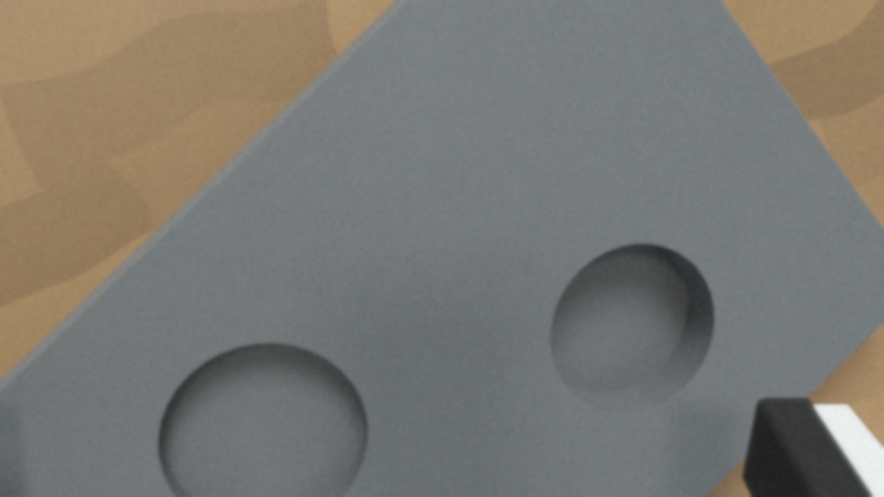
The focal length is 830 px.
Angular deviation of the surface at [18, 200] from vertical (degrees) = 90
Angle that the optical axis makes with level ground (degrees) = 72
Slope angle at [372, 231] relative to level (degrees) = 0
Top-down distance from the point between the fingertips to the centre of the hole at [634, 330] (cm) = 4.9
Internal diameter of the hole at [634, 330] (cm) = 3.0
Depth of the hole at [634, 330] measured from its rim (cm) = 0.9
